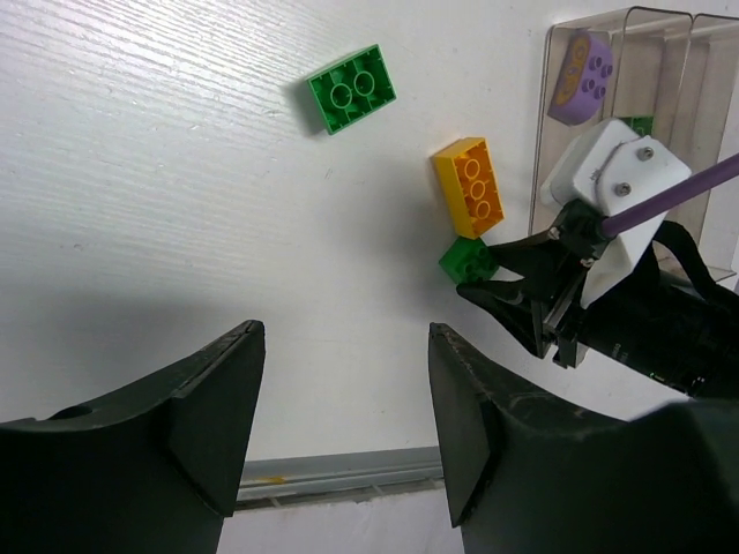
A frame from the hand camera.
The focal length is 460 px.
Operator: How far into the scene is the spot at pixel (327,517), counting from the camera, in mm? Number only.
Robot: 358
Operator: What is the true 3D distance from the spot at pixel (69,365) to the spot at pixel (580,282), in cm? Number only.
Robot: 27.3
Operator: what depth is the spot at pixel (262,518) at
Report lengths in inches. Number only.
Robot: 12.9
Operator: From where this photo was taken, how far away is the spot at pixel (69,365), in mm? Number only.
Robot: 240
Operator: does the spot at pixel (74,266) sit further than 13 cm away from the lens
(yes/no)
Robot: Yes
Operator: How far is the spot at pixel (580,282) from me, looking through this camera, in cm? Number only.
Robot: 23.4
